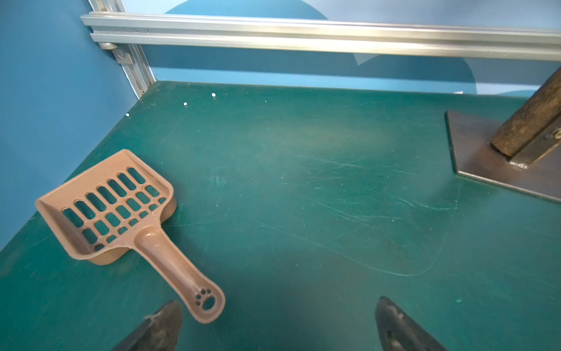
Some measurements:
Q: Measure how far point [465, 165] and point [311, 237] are from each other.
1) 0.22 meters 2) 0.12 meters
A: 1) 0.22 meters
Q: Measure point [365, 317] to point [296, 75], straight line.
1) 0.72 meters 2) 0.36 meters 3) 1.45 meters
A: 2) 0.36 meters
Q: Work out how far point [465, 165] is from the camera's viewpoint.
1) 0.24 meters 2) 0.50 meters 3) 1.05 meters
A: 1) 0.24 meters
